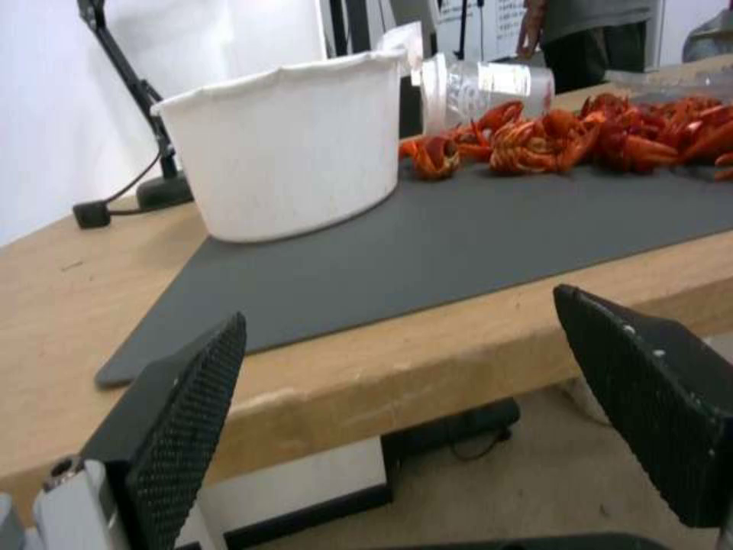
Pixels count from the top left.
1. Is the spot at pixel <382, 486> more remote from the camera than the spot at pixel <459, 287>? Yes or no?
Yes
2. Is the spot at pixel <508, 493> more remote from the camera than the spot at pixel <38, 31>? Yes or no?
Yes
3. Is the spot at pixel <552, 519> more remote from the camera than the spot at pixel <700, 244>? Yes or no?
Yes
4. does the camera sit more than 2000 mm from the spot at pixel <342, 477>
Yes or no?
No
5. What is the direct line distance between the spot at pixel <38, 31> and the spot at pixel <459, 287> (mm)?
Approx. 844 mm
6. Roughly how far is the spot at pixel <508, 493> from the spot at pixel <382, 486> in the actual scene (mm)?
Approx. 345 mm
